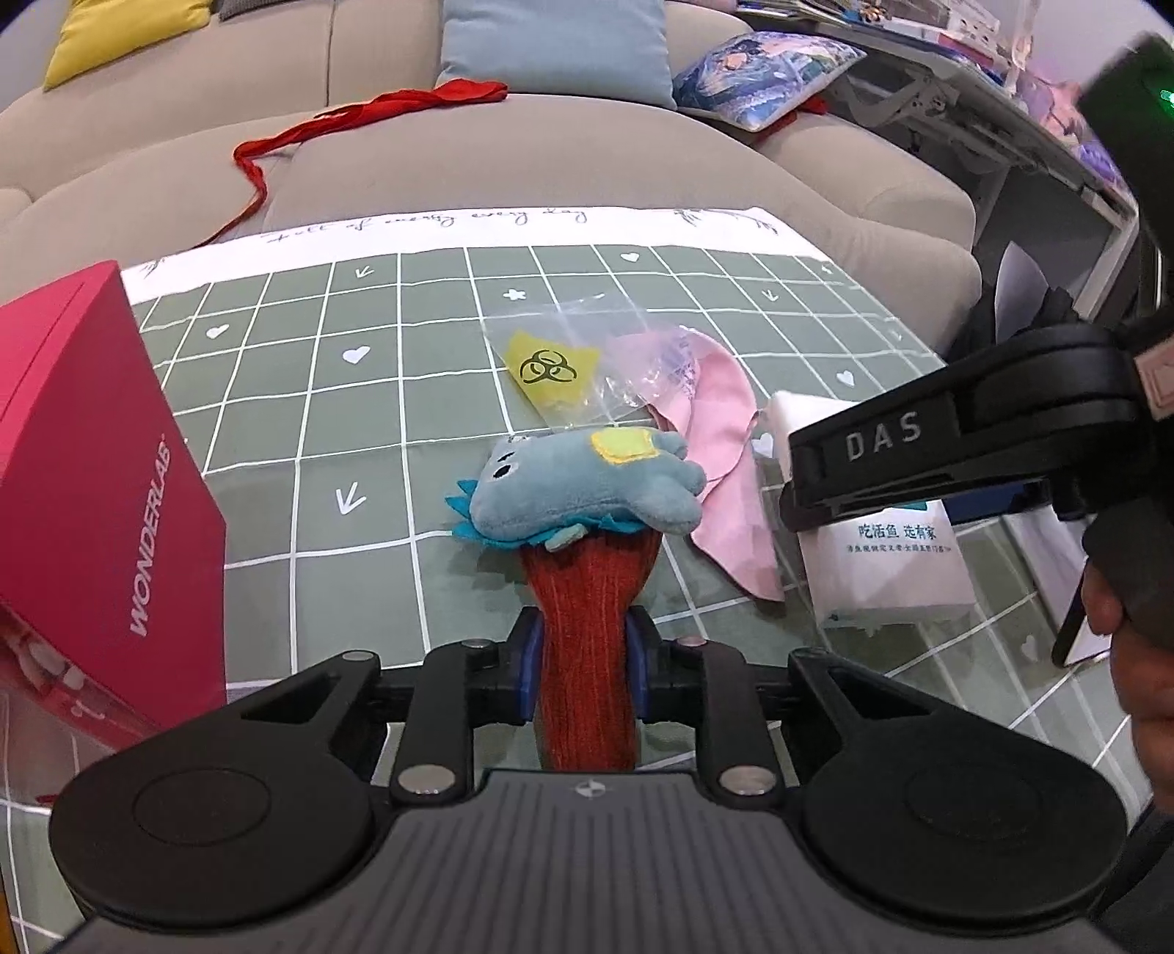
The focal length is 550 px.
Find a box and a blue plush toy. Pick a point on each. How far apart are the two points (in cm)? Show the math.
Box: at (144, 568), depth ≈ 10.6 cm
Blue plush toy: at (560, 485), depth ≈ 15.0 cm
Gap across the image ≈ 10.9 cm
Depth gap = 15.0 - 10.6 = 4.4 cm
Distance = √(gap across the image² + depth gap²) = √(10.9² + 4.4²) = 11.8 cm
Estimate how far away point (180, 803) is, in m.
0.04
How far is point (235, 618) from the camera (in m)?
0.16
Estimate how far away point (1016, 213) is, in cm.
127.1
